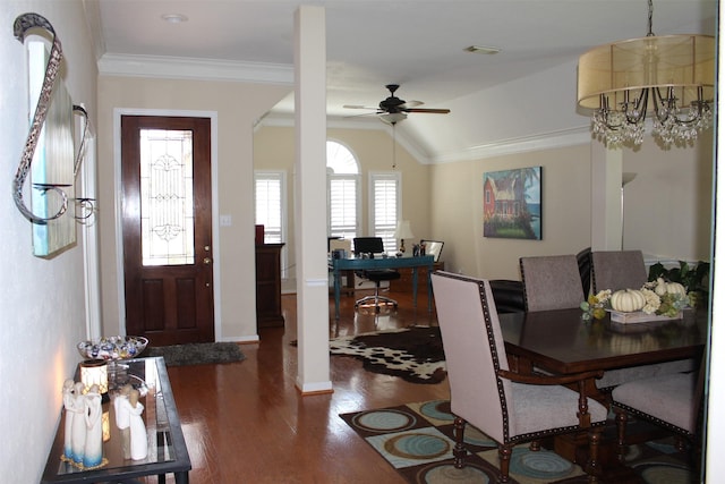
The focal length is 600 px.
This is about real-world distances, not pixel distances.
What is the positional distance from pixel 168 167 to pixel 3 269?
495 cm

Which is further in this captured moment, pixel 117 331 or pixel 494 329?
pixel 117 331

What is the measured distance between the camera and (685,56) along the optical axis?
324 centimetres

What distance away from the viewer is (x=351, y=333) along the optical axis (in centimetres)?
675

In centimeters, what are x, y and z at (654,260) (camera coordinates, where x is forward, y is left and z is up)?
(630, -308, -19)

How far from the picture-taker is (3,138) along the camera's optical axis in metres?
1.33

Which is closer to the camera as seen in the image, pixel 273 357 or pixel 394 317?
pixel 273 357

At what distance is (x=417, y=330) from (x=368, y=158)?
432 cm

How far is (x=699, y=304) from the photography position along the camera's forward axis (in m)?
4.27

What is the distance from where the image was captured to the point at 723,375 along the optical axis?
86cm

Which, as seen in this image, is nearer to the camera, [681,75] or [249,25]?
[681,75]

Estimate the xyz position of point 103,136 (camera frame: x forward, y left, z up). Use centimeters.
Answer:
(579, 251, 102)

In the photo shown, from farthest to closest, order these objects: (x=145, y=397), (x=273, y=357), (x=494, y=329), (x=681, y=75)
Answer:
1. (x=273, y=357)
2. (x=681, y=75)
3. (x=494, y=329)
4. (x=145, y=397)

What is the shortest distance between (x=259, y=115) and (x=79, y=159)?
11.9 ft

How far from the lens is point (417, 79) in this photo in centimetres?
704

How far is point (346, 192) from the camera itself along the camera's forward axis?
1023cm

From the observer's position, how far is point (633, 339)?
124 inches

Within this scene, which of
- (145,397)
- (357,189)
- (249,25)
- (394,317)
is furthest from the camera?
(357,189)

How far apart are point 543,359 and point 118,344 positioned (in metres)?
1.96

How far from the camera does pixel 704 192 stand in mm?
5832

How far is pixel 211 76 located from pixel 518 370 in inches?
170

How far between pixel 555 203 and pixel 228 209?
416 cm

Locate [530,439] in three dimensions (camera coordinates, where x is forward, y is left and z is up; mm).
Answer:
(2826, -798, -935)
